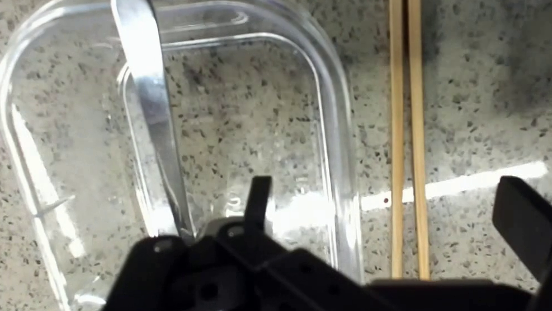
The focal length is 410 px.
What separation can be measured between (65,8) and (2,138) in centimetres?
8.1

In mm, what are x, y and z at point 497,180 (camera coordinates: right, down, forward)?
(108, 12, 192)

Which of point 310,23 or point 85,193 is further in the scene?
point 85,193

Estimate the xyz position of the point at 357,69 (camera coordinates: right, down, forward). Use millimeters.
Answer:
(38, -40, 188)

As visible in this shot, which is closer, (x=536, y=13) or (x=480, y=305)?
(x=480, y=305)

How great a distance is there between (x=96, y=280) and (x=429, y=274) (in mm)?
191

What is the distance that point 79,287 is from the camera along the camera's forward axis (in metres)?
0.255

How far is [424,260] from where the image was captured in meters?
0.211

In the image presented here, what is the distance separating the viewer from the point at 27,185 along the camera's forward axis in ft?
0.783

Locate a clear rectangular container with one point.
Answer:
(335, 124)

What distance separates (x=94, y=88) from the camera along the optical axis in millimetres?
214

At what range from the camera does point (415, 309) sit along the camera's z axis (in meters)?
0.085

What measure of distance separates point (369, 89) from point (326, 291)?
0.125 meters

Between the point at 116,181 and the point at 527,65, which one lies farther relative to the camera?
the point at 116,181

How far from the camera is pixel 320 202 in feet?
0.693

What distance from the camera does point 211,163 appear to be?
0.706 feet

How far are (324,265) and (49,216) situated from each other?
204mm

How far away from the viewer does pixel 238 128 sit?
0.207 m

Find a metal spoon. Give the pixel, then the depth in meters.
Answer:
(143, 56), 0.140 meters
